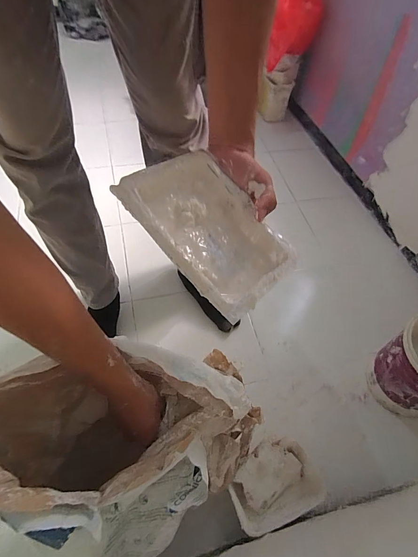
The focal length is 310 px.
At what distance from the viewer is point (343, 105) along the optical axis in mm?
1229

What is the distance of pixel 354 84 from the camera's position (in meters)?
1.167

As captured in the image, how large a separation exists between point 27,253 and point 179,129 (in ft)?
1.265

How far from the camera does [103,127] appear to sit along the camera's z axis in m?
1.576

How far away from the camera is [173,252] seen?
1.071ft

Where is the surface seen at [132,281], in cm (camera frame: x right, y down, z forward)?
(-22.2, 2.3, 93.6)

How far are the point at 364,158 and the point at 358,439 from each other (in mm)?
985

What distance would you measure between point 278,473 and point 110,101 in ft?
5.521

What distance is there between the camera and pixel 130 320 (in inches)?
33.45

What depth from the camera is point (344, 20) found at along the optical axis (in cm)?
117.1

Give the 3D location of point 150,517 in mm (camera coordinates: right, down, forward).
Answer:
(-82, 337, 382)

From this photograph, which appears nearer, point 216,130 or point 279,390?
point 216,130

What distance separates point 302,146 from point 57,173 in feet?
4.257

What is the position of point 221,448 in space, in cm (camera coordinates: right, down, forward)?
(2.3, 30.3, 49.1)

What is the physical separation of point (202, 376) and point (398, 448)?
59.7cm

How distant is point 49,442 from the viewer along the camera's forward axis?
429mm

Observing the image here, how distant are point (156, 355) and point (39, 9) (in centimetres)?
45.4

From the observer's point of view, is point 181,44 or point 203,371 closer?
point 203,371

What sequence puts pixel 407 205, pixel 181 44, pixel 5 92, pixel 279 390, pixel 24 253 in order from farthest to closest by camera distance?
1. pixel 407 205
2. pixel 279 390
3. pixel 181 44
4. pixel 5 92
5. pixel 24 253

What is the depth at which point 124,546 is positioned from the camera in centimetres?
37.8

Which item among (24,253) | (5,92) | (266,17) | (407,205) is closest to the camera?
(24,253)

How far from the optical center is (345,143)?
49.00 inches
